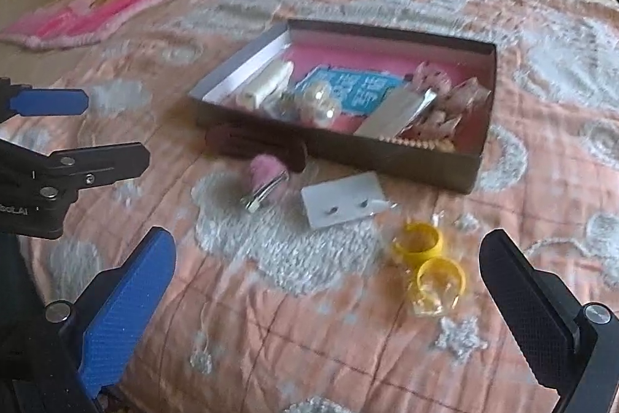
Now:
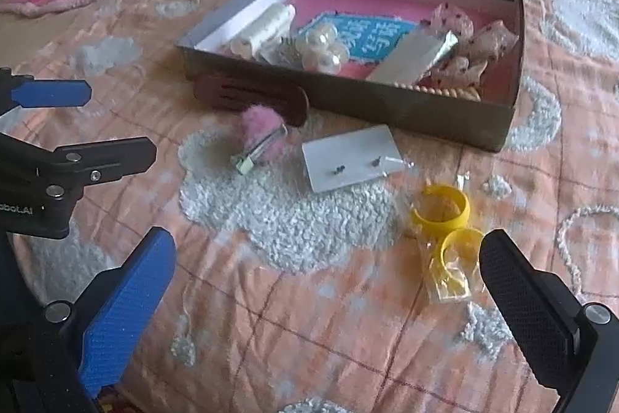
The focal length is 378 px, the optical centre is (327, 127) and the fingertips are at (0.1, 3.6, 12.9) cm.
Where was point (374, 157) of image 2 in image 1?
[362, 199]
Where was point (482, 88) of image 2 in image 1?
[456, 139]
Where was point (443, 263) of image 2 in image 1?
[419, 286]
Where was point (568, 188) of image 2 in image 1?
[530, 222]
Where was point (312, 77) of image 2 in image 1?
[309, 130]
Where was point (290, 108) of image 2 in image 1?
[290, 156]
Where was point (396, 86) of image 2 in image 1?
[381, 140]
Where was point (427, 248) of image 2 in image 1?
[407, 274]
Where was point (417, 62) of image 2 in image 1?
[400, 117]
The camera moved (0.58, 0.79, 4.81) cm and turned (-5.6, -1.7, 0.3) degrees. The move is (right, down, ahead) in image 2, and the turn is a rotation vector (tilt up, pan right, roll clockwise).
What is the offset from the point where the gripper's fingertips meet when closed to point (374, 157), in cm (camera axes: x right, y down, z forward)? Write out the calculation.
In image 1: (362, 199)
Lens distortion: small
Without the rotation = (362, 199) rotated by (5.6, 1.7, -0.3) degrees = (373, 161)
Disparity in y = 161 − 157 = 4 px, too small to triangulate
Depth by eye ≈ 25.5 cm
Right of the camera = (x − centre x) × depth / focal length = (374 − 327) × 25.5 / 378 = 3.2 cm
Down from the camera = (y − centre y) × depth / focal length = (157 − 127) × 25.5 / 378 = 2.0 cm
From the fingertips = (right, down, depth) − fingertips = (3.2, 2.0, 25.5) − (0.1, 3.6, 12.9) = (3.1, -1.6, 12.6) cm
Would closing now pinch that exact spot? no
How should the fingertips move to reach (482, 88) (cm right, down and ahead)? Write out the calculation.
In image 1: (456, 139)
Lens distortion: too large to triangulate
Depth by eye ≈ 27.0 cm
Right of the camera ≈ 11.9 cm
Down from the camera ≈ -3.0 cm
From the fingertips = (right, down, depth) − fingertips = (11.9, -3.0, 27.0) − (0.1, 3.6, 12.9) = (11.8, -6.6, 14.1) cm
Would closing now pinch that exact spot? no
